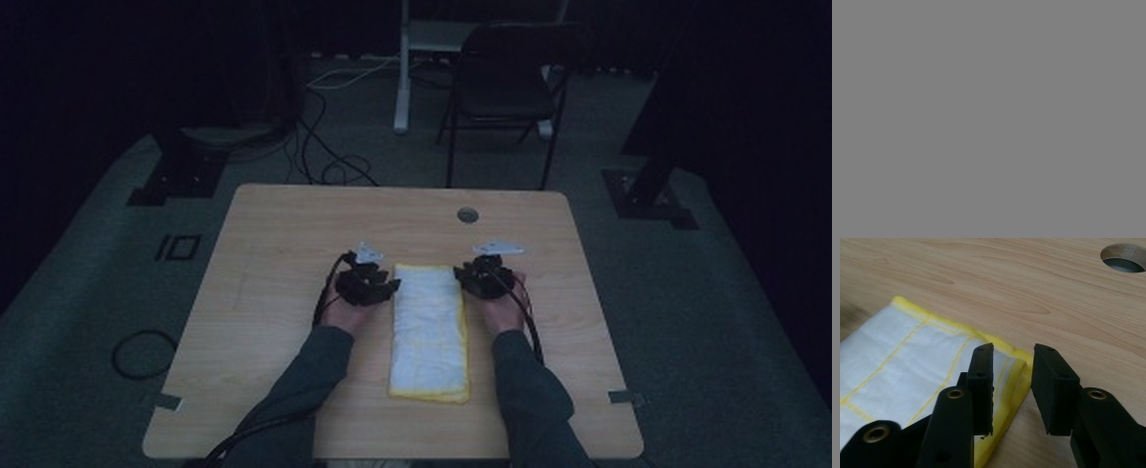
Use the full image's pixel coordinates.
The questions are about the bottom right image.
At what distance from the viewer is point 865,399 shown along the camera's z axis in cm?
12.9

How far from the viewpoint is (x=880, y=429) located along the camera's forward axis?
2.37 inches

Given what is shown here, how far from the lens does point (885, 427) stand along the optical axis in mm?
61

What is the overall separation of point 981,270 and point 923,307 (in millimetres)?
71

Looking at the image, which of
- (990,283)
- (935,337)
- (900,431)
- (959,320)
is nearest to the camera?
(900,431)

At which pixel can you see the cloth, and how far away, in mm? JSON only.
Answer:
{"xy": [887, 382], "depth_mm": 135}

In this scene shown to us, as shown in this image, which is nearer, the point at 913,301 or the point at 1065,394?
the point at 1065,394

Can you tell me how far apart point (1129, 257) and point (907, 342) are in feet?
0.783

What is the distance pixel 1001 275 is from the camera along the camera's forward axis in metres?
0.204

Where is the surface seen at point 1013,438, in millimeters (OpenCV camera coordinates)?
(12, 50, 121)

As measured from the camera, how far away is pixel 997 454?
11.7 centimetres

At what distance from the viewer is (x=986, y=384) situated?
0.240ft

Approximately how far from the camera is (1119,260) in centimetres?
22.1

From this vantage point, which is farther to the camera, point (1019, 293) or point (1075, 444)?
point (1019, 293)

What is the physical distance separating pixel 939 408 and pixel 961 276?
17.3cm

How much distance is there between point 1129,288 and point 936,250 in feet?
0.668

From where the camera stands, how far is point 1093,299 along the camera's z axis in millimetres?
177

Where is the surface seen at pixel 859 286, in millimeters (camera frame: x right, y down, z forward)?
(-139, -69, 214)
